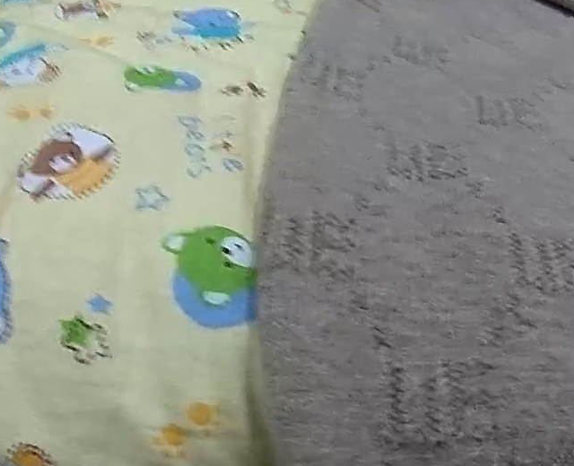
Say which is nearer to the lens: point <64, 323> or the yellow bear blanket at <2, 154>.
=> Point <64, 323> is closest.
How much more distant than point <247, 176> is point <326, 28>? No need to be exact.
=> The gap is 0.05 metres.
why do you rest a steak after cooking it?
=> Resting lets the juices settle back into the meat so less runs out when you cut it.
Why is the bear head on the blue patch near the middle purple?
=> It's not purple, it's green.
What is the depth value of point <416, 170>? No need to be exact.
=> 0.15 metres or so.
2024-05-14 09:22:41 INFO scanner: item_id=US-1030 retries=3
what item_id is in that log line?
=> The item_id is US-1030.
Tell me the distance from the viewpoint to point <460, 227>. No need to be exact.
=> That's 0.14 metres.
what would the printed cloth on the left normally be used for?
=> Probably wrapping or covering a baby
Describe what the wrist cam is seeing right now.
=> Two fabrics fill the view. On the left is a pale yellow cloth printed with cartoon bears, stars and small suns or paw-like shapes, and on the right is a grey-brown textured fabric with a curved edge. A small dark strip shows at the top right corner.
